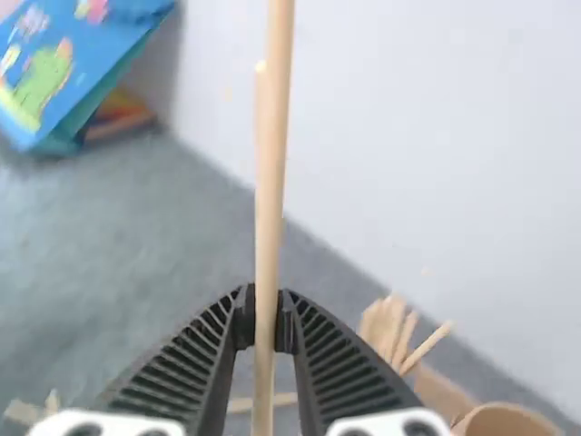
(1) Quick one: how much further out is pixel <88, 318> than the paper cup @ <499, 422> (centimeters)?
Solution: 16.9 cm
(2) What's the camera depth reading for pixel <449, 393> (centimeters)?
Solution: 26.6 cm
(3) In this image, is pixel <349, 189> over 20 cm away from the camera?
Solution: yes
(4) am i right that pixel <65, 49> is further from camera than pixel <424, 72>
Solution: yes
